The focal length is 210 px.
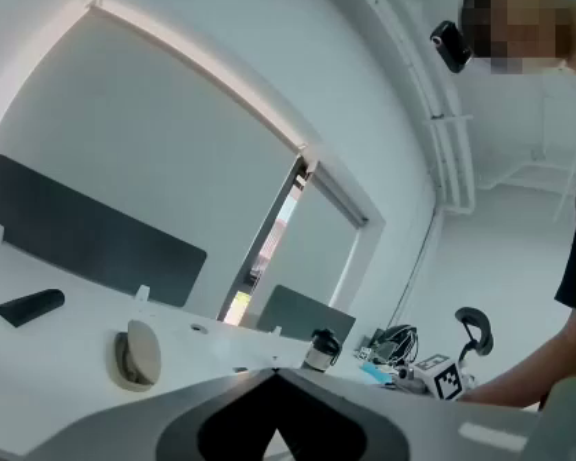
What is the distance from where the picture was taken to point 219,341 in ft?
1.96

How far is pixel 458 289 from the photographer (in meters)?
1.91

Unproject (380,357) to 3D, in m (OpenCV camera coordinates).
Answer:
(0.679, 0.881, 1.242)

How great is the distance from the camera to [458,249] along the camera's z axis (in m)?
2.10

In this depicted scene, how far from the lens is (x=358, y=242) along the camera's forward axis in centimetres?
166.3

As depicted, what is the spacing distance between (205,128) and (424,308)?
2.63 meters

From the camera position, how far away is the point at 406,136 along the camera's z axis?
5.559 ft

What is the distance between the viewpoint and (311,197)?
1.32 metres

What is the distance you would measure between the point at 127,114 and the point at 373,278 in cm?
180.9

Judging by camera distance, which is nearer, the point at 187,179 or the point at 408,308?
the point at 187,179

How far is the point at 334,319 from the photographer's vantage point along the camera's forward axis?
1191mm

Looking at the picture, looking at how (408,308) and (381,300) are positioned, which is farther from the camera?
(408,308)

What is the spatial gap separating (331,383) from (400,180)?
192.0cm

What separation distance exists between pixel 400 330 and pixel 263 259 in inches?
49.94

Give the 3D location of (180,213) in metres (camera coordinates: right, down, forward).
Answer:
(-0.447, -0.081, 0.821)

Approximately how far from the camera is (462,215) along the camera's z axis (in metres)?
2.24

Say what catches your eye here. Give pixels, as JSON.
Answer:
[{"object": "glasses case", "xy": [136, 357]}]

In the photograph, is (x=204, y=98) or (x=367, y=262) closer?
(x=204, y=98)
